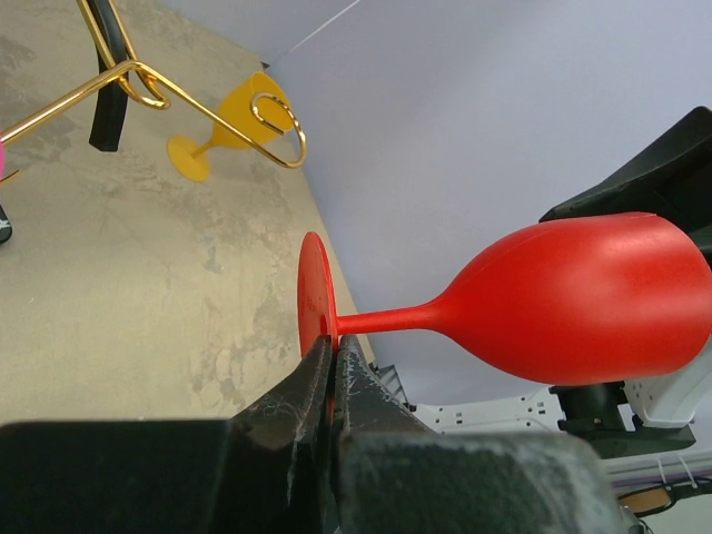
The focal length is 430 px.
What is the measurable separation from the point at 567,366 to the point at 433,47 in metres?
0.837

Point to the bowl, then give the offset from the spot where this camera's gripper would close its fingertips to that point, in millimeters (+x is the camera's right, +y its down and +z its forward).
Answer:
(579, 294), offset (76, -18, -15)

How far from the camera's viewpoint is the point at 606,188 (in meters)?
0.255

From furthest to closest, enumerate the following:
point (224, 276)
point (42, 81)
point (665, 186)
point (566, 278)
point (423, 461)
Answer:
point (224, 276)
point (42, 81)
point (665, 186)
point (566, 278)
point (423, 461)

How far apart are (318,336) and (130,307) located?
16.04 inches

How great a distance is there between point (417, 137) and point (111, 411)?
69.8 cm

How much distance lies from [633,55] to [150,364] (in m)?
0.826

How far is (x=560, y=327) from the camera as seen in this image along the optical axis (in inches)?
5.31

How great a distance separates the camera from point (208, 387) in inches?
20.58

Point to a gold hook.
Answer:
[302,142]

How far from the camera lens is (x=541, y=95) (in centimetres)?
75.3

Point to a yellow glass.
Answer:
(239, 119)

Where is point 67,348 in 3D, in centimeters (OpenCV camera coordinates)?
(-27.5, 7.3, 40.0)

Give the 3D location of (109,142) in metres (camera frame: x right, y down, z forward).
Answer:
(-0.129, -0.065, 0.219)

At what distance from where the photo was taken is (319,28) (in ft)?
3.062

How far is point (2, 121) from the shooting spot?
42.2 cm

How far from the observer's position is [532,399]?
1.797 feet

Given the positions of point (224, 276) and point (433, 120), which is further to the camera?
point (433, 120)

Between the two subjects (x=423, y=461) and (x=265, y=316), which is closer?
(x=423, y=461)

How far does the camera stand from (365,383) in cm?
9.8
